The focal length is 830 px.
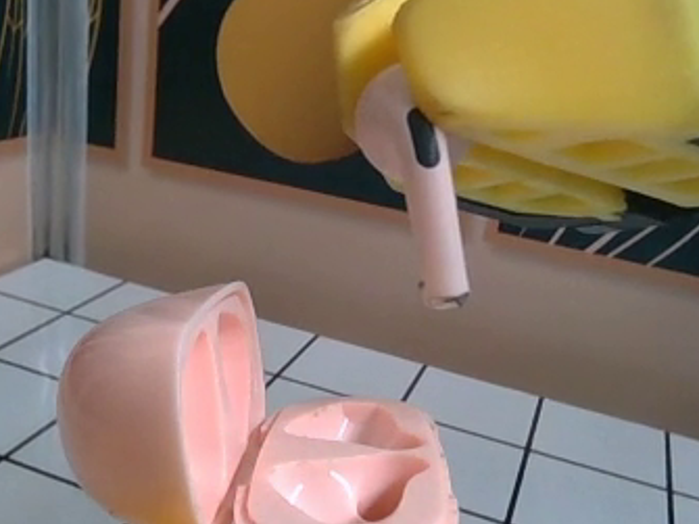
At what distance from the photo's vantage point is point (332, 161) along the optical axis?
76.5 centimetres

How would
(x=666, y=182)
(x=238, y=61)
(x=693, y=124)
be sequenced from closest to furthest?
1. (x=693, y=124)
2. (x=666, y=182)
3. (x=238, y=61)

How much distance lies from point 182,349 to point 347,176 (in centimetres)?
70.0

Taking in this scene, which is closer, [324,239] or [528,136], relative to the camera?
[528,136]

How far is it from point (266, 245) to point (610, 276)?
0.32 m

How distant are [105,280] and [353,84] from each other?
716 millimetres

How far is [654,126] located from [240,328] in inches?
2.12

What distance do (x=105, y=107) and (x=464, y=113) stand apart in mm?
785

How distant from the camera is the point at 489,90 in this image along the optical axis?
10.0 cm

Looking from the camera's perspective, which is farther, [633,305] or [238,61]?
[238,61]

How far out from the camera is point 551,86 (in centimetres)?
9.9

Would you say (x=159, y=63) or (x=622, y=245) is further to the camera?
(x=159, y=63)

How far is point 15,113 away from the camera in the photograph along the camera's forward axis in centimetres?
80.0

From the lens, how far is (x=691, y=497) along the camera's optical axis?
1.876 ft

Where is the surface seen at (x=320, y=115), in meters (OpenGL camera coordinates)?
(-0.027, 0.132, -0.758)

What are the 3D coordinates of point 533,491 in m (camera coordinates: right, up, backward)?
(0.123, -0.154, -0.551)

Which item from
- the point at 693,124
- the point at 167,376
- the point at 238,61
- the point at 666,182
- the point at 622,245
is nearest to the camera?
the point at 167,376

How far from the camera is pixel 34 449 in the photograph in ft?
1.68

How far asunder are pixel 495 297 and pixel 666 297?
0.14 m

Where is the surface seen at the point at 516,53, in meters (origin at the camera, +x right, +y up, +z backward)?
(0.020, 0.024, -0.099)

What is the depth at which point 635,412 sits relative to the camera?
733 mm

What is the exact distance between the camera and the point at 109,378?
7.0 cm

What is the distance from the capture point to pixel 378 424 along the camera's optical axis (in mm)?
90
